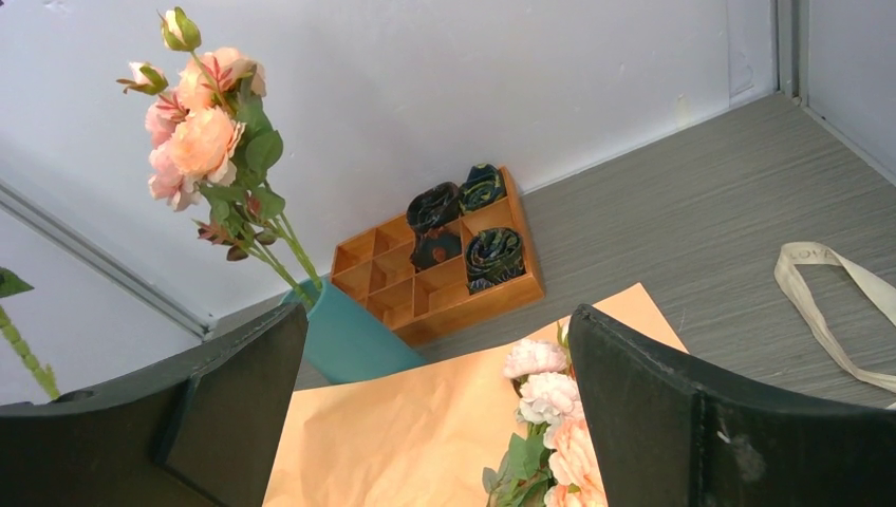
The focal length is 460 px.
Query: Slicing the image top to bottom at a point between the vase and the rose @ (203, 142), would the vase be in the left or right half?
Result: right
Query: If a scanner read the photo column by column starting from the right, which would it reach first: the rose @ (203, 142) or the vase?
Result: the vase
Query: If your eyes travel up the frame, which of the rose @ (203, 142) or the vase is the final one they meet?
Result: the rose
